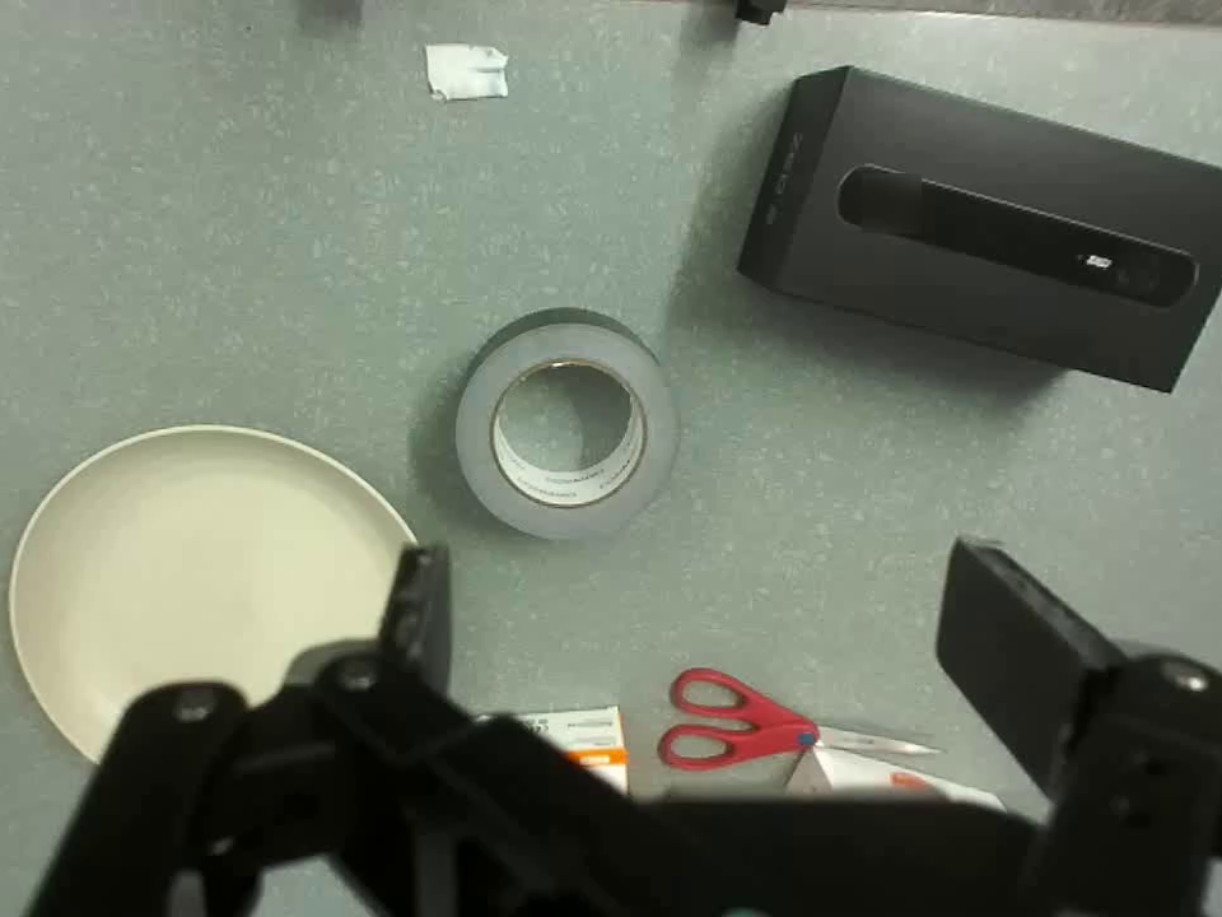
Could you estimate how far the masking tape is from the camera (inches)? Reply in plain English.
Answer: The masking tape lies at roughly 19.6 inches from the camera.
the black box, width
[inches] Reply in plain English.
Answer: The span of the black box from edge to edge is 3.8 inches.
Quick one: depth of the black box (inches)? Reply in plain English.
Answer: The camera depth at the black box is 16.3 inches.
